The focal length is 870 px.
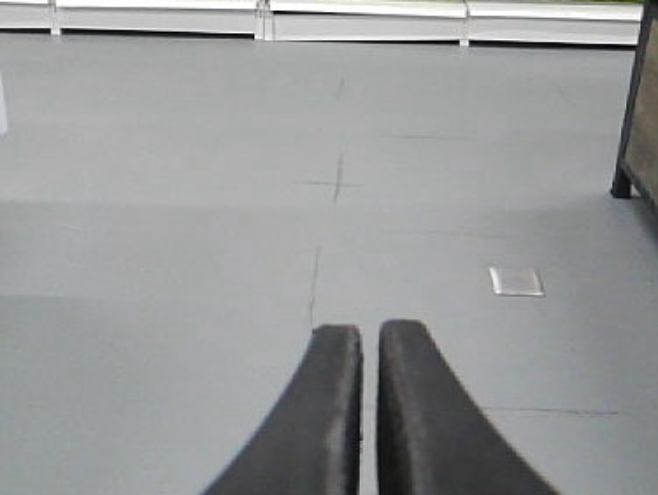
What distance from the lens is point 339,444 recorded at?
88 mm

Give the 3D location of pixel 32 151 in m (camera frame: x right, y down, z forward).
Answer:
(-0.917, -0.299, 2.724)

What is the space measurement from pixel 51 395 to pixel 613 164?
1810mm

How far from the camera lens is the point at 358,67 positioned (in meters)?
3.571

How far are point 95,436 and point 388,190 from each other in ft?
3.932

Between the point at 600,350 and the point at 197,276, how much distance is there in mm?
915

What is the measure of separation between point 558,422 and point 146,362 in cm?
80.0

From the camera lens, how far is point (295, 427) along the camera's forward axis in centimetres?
9.1

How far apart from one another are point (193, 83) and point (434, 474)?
3.377 m

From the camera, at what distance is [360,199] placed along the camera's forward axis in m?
2.445

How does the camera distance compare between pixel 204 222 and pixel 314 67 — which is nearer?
pixel 204 222

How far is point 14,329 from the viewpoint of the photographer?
1865mm

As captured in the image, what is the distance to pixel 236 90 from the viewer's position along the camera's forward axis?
329.4cm

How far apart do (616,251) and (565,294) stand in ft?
0.882

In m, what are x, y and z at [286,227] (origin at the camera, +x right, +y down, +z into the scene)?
(-0.111, -0.053, 2.289)

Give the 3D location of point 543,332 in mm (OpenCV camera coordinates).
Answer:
(454, 180, 1858)

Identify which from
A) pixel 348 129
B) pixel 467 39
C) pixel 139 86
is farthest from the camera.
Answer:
pixel 467 39

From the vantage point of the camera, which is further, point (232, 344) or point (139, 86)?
point (139, 86)

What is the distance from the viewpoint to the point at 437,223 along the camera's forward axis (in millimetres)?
2317

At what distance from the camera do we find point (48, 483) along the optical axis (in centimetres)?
148.2

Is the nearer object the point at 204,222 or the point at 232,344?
the point at 232,344

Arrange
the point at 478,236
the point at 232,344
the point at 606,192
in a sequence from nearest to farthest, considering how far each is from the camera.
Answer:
the point at 232,344
the point at 478,236
the point at 606,192

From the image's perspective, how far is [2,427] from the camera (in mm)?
1602
